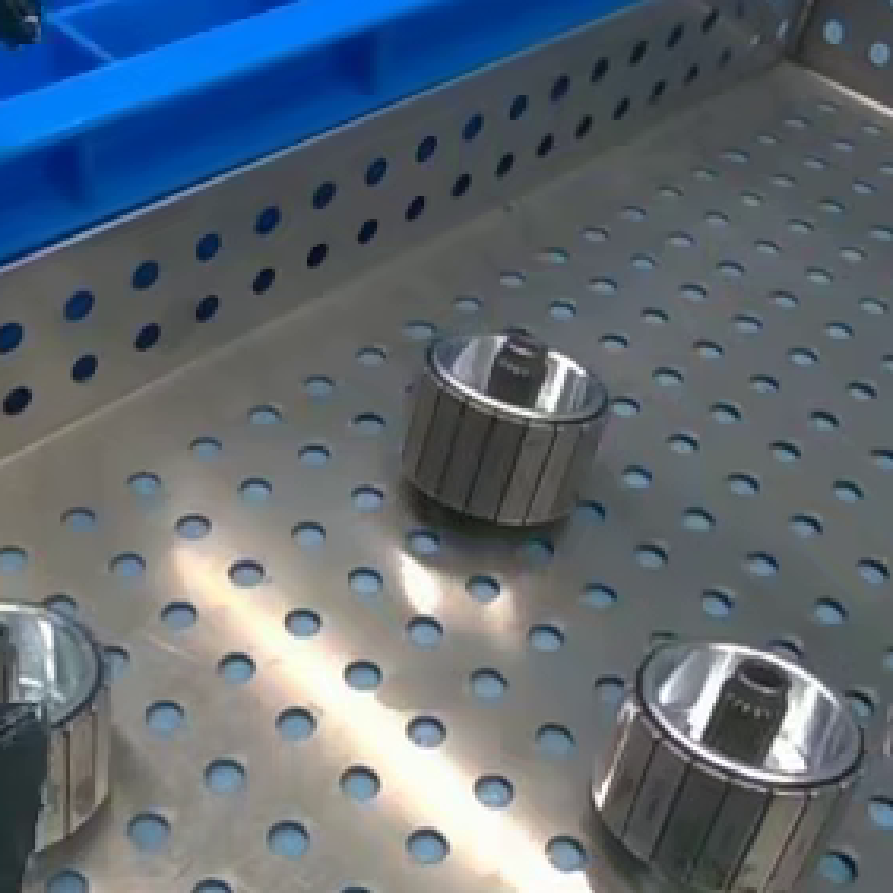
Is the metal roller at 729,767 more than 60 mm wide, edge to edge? Nope
